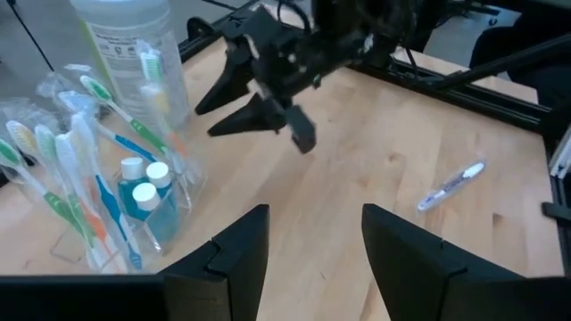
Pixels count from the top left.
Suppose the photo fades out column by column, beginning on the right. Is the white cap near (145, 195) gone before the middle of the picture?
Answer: no
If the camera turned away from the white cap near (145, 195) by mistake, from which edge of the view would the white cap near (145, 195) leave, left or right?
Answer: left
